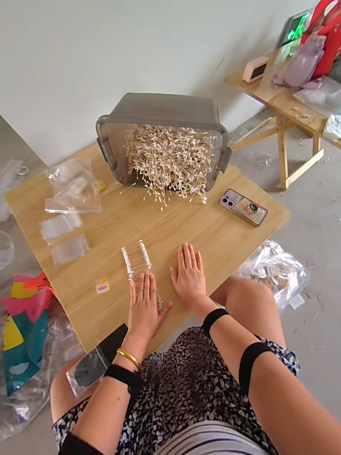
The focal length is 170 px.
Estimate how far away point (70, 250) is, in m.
0.54
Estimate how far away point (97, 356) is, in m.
0.43
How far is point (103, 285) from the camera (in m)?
0.51
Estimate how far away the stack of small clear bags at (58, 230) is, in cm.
57.2
